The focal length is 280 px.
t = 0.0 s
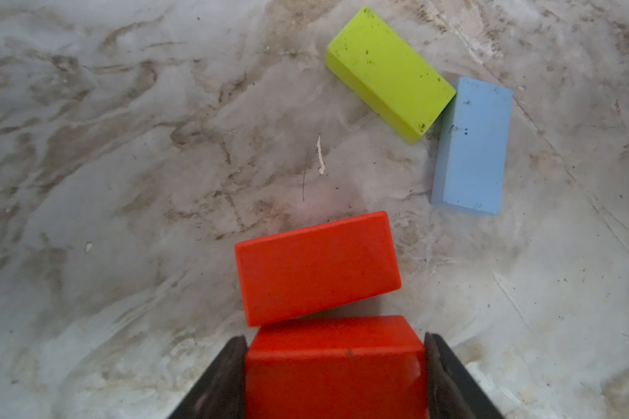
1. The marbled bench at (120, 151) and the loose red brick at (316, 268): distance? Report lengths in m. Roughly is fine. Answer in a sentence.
The 3D distance between the marbled bench at (120, 151) and the loose red brick at (316, 268) comes to 0.11 meters.
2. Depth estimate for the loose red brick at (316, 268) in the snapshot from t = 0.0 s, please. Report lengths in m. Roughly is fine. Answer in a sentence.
The loose red brick at (316, 268) in the snapshot from t = 0.0 s sits 0.11 meters from the camera.
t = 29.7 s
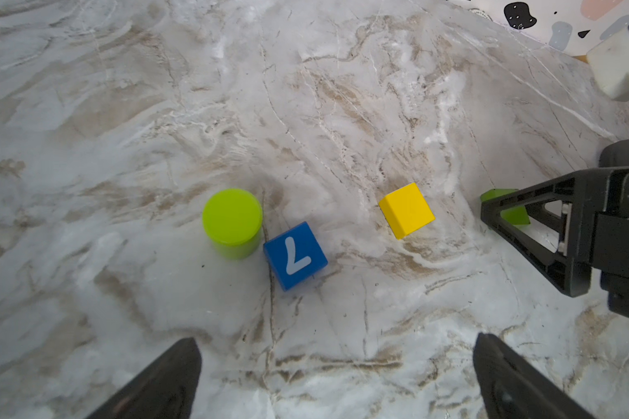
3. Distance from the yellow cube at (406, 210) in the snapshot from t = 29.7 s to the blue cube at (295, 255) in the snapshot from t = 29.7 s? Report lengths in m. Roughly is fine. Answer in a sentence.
The estimated distance from the yellow cube at (406, 210) in the snapshot from t = 29.7 s to the blue cube at (295, 255) in the snapshot from t = 29.7 s is 0.09 meters.
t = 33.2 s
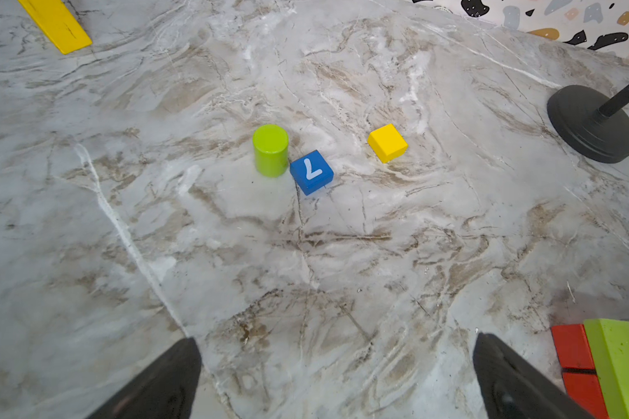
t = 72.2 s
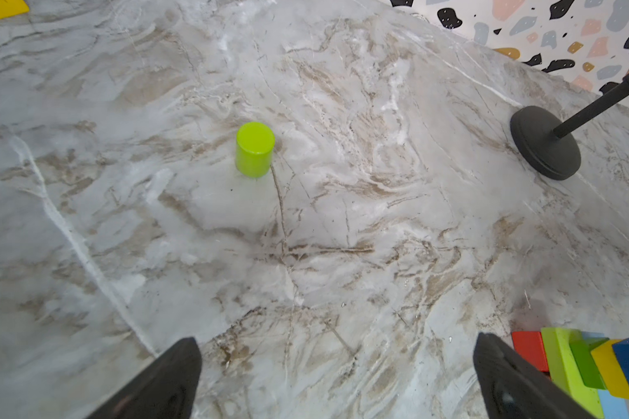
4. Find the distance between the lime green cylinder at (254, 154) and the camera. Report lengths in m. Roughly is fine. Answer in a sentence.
The camera sees the lime green cylinder at (254, 154) at a depth of 0.22 meters.
